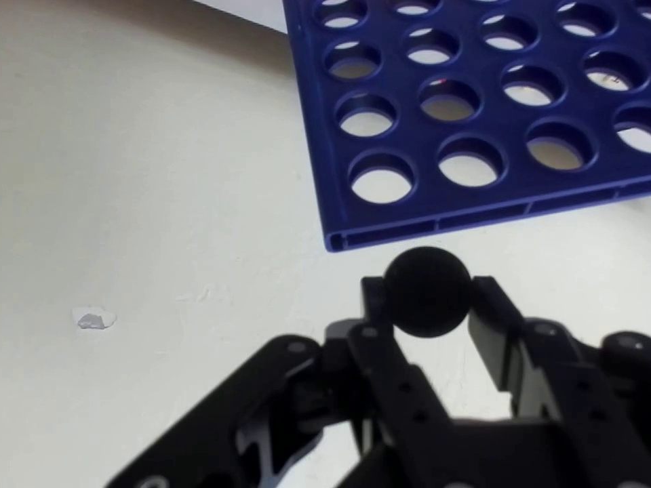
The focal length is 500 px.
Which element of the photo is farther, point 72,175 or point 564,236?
point 564,236

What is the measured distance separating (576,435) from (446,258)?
8.9cm

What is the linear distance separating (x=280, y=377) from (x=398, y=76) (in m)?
0.153

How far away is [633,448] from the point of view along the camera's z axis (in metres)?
0.076

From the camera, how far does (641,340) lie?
11.6 cm

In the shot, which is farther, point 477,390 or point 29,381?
point 477,390

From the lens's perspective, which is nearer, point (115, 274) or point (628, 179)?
point (628, 179)

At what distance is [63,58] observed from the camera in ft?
1.132

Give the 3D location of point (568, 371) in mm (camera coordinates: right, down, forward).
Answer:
(49, 26, 100)

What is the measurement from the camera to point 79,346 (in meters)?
0.285

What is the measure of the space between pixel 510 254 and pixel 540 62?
35.7 cm

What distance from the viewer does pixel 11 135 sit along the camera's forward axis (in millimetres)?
309

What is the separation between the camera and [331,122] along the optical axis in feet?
0.671

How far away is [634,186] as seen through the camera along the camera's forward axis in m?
0.188

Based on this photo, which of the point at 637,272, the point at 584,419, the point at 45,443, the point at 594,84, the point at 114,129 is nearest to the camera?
the point at 584,419

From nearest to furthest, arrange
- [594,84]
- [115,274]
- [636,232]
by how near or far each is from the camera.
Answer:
1. [594,84]
2. [115,274]
3. [636,232]

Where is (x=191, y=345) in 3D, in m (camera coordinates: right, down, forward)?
(-0.085, 0.064, 0.318)

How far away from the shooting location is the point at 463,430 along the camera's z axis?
0.090 m

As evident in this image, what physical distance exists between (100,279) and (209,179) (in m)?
0.108

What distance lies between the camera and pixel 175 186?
1.163 feet

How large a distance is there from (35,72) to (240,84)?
0.486ft

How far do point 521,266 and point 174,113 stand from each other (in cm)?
38.6

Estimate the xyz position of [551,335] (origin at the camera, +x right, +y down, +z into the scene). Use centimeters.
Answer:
(5.6, 2.3, 12.2)
